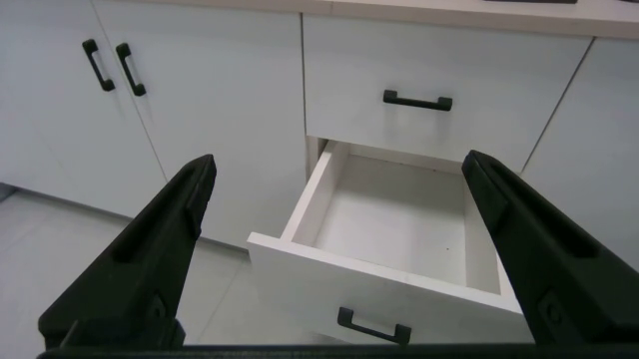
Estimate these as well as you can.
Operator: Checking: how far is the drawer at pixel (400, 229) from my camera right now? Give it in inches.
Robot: 26.4 in.
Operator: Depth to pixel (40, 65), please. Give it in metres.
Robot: 0.700 m.
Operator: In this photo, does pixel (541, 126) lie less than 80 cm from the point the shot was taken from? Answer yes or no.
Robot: Yes.
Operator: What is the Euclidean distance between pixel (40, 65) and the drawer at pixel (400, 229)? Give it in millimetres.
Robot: 839 mm.
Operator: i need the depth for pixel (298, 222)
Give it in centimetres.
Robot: 51.6 cm.
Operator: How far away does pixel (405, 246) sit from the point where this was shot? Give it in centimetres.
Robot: 64.2 cm.
